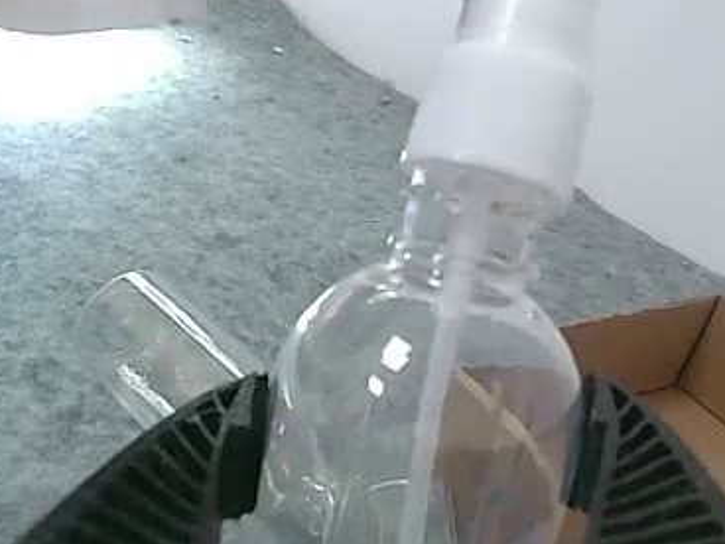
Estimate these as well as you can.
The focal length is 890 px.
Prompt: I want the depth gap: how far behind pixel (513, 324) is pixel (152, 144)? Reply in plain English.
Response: Along the optical axis, pixel (152, 144) is offset behind pixel (513, 324) by 0.386 m.

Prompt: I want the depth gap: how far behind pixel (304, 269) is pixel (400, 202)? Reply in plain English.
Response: Along the optical axis, pixel (400, 202) is offset behind pixel (304, 269) by 0.084 m.

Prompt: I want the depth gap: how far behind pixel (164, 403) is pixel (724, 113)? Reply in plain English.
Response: Along the optical axis, pixel (724, 113) is offset behind pixel (164, 403) by 0.167 m.

